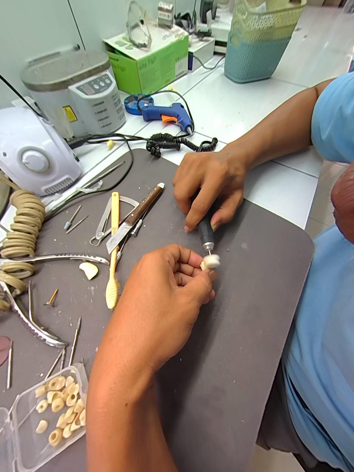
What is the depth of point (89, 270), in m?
0.20
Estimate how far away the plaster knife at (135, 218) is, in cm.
24.4
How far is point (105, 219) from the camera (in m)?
0.24
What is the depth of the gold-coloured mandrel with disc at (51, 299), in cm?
19.2
